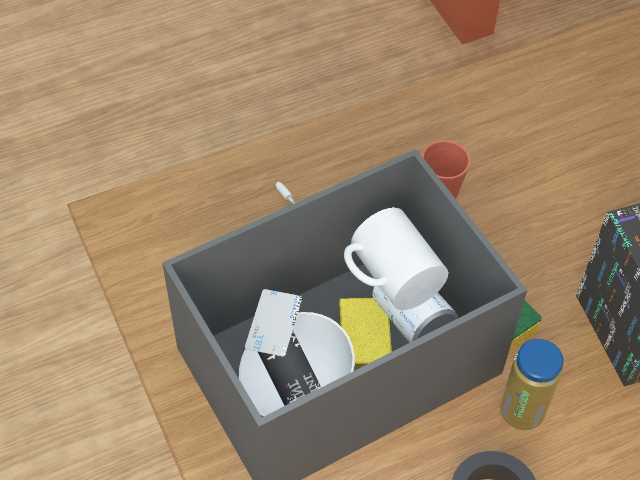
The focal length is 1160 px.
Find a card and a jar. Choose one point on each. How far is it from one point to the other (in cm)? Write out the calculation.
Card: at (273, 322), depth ≈ 148.4 cm
Jar: at (531, 384), depth ≈ 147.2 cm
Gap across the image ≈ 33.7 cm
Depth gap = 148.4 − 147.2 = 1.2 cm
Distance = √(gap across the image² + depth gap²) = √(33.7² + 1.2²) = 33.7 cm
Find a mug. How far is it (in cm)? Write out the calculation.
Location: (396, 259)
Opposite edges: (363, 223), (423, 302)
Size in pixels = √((423 − 363)² + (302 − 223)²) = 99 px
True size ≈ 13.3 cm
Distance from the camera = focal length × true size ÷ size in pixels = 1160 × 13.3 ÷ 99 = 155.8 cm
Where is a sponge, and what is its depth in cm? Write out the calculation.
Location: (365, 329)
Opposite edges: (347, 334), (388, 322)
Size in pixels = √((388 − 347)² + (334 − 322)²) = 43 px
True size ≈ 6.1 cm
Distance from the camera = focal length × true size ÷ size in pixels = 1160 × 6.1 ÷ 43 = 164.6 cm
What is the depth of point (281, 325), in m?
1.481
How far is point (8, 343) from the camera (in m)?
2.487
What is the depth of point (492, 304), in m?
1.436
